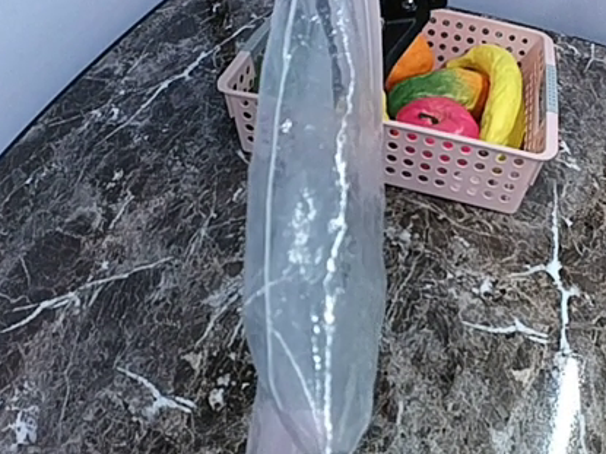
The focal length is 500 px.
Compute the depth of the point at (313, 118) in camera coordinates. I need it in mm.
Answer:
Somewhere near 96 mm.
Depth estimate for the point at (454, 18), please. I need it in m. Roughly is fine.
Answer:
It's about 0.49 m away.
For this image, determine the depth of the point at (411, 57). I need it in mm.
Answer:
481 mm.
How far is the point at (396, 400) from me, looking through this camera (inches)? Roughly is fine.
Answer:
I'd estimate 13 in.
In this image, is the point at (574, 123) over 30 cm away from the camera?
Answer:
yes
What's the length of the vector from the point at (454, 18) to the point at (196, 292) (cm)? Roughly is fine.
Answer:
They're about 38 cm apart.
